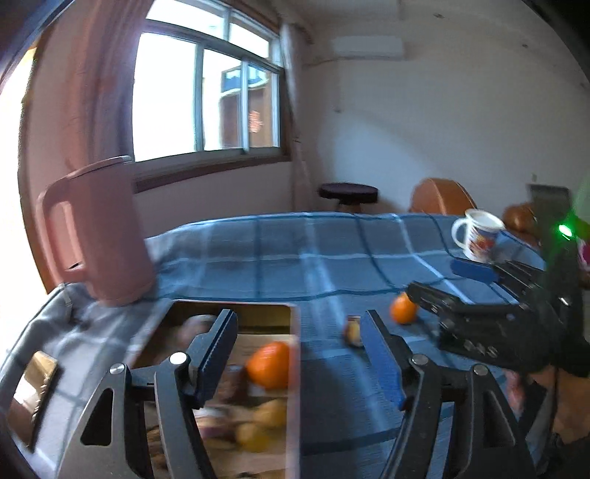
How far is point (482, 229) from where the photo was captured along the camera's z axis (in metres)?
0.351

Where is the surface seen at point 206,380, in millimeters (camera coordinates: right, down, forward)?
(-32, 45, 67)

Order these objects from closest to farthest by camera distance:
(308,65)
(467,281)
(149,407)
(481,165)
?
(149,407)
(467,281)
(481,165)
(308,65)

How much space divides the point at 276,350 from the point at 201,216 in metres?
1.361

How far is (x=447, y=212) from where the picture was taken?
1.127 meters

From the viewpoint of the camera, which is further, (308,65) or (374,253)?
(308,65)

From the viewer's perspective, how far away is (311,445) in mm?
131

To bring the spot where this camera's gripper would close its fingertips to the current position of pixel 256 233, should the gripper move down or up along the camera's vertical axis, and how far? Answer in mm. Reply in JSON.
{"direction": "up", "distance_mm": 75}

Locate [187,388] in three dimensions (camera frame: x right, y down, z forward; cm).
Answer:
(-3.6, 4.5, 5.9)

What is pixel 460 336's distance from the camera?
4.07 inches

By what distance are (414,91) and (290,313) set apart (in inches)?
105.35

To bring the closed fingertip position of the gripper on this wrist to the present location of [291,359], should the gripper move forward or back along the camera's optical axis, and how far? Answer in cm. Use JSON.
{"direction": "forward", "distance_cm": 3.8}

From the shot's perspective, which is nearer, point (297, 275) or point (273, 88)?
point (297, 275)

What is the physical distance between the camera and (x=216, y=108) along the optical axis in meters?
1.359

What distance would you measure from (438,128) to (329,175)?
1426 millimetres

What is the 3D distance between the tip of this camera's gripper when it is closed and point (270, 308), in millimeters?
107

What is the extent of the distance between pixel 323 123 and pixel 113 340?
2.730 meters

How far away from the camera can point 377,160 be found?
2.278m

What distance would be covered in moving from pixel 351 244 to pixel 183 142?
1319 mm

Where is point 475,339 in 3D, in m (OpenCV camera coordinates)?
(0.104, 0.050, 0.095)

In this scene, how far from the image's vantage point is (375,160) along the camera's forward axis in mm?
2289

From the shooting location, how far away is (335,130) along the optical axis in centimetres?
231.3

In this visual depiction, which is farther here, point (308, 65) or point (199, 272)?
point (308, 65)

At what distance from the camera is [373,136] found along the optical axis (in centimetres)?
216.9

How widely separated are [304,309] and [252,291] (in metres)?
0.085

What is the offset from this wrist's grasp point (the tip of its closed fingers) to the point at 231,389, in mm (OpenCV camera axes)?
(-53, 75, 25)

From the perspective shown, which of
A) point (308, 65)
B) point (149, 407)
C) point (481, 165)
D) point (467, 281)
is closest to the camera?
point (149, 407)
